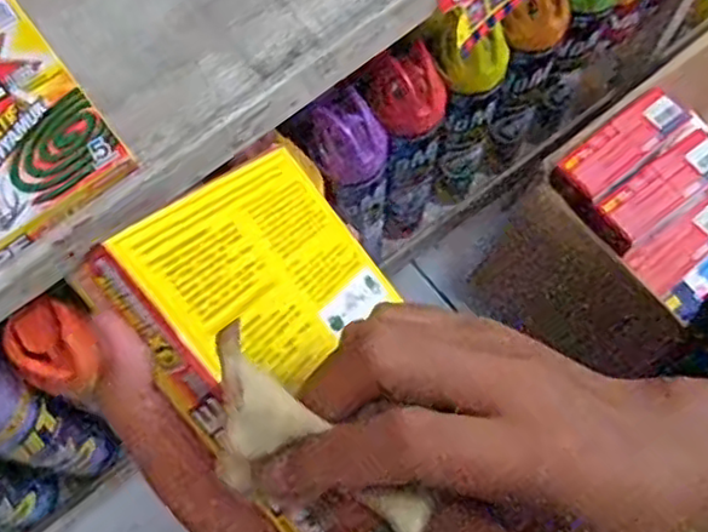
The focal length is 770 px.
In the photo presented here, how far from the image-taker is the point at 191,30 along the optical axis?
16.87 inches

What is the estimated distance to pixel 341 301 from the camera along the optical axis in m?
0.33

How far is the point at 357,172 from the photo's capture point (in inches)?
23.95

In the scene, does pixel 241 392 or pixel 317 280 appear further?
pixel 317 280

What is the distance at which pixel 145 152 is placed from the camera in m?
0.39

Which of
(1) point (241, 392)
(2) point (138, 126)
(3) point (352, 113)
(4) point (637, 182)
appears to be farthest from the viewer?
(4) point (637, 182)

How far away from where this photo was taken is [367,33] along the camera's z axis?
0.42m

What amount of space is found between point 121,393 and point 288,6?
260 millimetres

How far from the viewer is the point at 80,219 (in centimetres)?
37.5

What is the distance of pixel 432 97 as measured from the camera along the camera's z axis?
0.61 m

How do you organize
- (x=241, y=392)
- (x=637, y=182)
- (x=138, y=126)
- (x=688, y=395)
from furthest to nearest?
(x=637, y=182) → (x=138, y=126) → (x=688, y=395) → (x=241, y=392)

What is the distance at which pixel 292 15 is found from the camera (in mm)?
428

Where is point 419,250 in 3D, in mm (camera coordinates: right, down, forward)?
(72, -20, 867)

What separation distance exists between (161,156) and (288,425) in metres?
0.21

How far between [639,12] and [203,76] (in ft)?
1.73

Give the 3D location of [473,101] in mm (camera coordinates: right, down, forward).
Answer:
(104, -145, 665)

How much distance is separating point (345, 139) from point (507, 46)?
0.18 m

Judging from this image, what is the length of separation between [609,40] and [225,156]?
0.52 metres

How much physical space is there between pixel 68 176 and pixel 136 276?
13.6cm

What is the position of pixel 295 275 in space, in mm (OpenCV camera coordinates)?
(-25, 3, 320)

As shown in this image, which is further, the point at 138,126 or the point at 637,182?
the point at 637,182

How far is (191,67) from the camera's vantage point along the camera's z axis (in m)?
0.42

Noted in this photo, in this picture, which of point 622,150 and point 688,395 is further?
point 622,150
